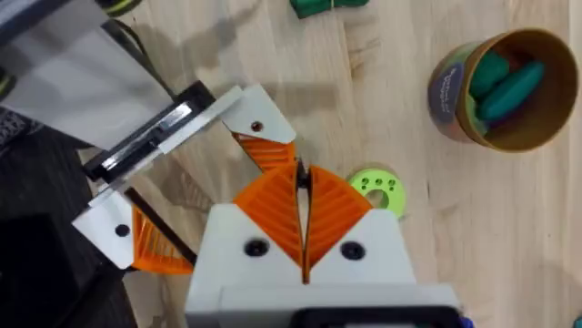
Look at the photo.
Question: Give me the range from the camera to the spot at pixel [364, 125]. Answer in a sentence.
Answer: The spot at pixel [364, 125] sits about 17.9 inches away.

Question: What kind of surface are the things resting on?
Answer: They are on a light-coloured wooden surface.

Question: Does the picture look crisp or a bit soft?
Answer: It looks a bit soft and slightly blurry.

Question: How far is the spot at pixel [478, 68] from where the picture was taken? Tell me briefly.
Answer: Somewhere near 16.1 inches.

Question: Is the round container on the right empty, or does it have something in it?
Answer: It has something in it.

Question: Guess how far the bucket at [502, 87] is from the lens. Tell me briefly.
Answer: Roughly 15.6 inches from the viewpoint.

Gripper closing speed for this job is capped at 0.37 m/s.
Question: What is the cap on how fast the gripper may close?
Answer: 0.37 m/s

